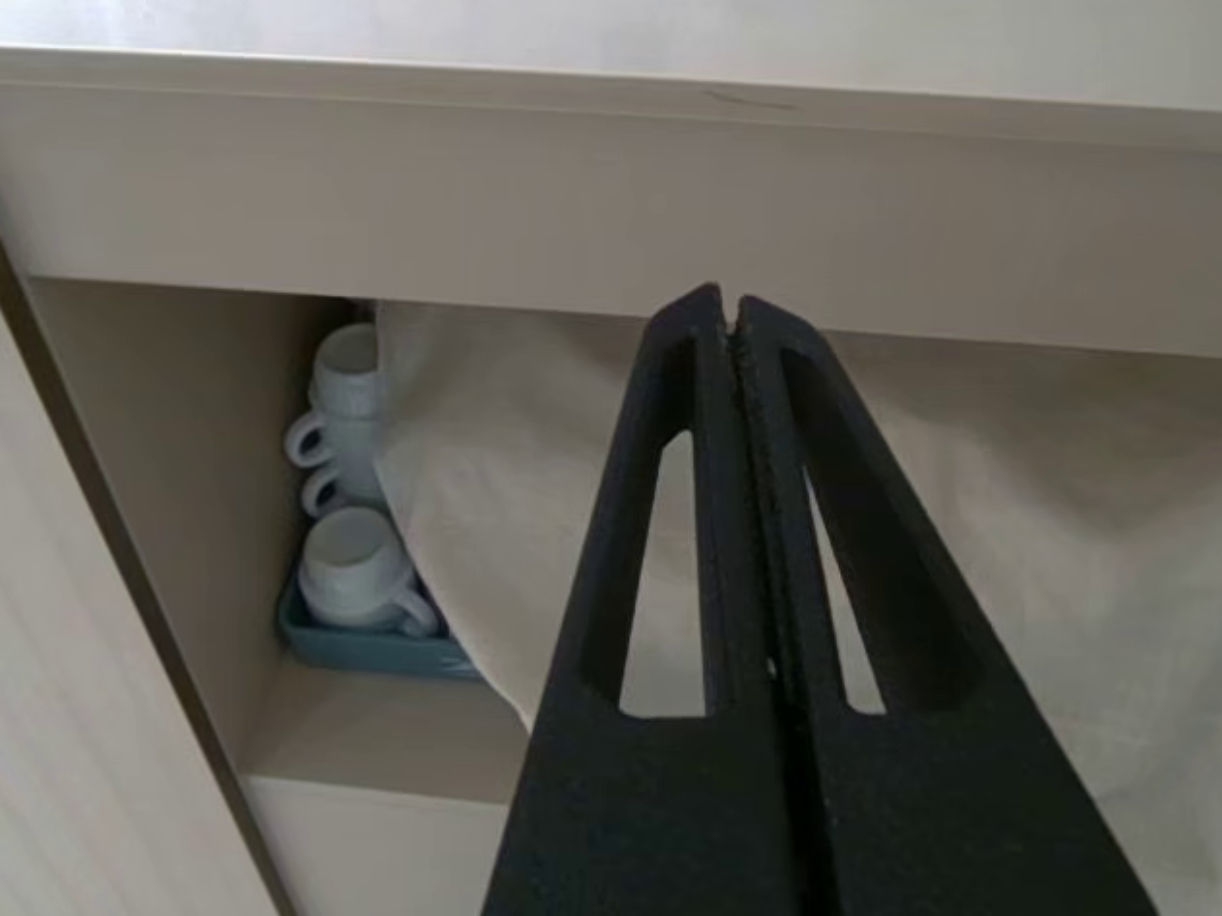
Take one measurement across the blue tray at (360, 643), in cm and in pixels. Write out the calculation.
Real size ≈ 12.4 cm
Endpoints: (277, 613), (459, 679)
Apparent size = √((459 − 277)² + (679 − 613)²) = 194 px
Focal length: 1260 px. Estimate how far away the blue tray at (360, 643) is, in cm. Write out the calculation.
Depth = focal length × real size / apparent size = 1260 × 12.4 / 194 = 80.5 cm
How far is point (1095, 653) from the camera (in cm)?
68.9
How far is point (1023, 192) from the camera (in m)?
0.414
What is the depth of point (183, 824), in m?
0.783
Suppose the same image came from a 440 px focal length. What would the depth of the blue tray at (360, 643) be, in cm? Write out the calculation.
Depth = focal length × real size / apparent size = 440 × 12.4 / 194 = 28.1 cm
